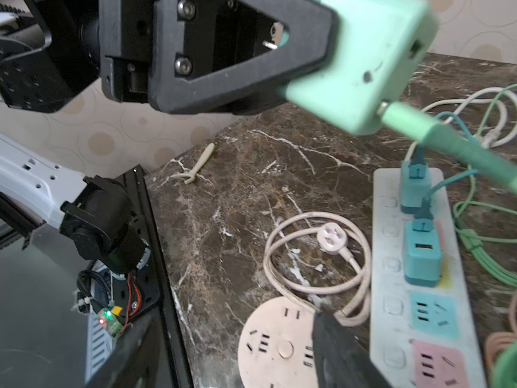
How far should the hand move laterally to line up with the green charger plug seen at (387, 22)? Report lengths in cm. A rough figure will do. right 5 centimeters
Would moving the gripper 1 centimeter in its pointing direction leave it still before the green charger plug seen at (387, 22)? yes
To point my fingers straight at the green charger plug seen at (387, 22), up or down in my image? up
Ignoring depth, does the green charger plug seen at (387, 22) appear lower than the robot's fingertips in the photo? no
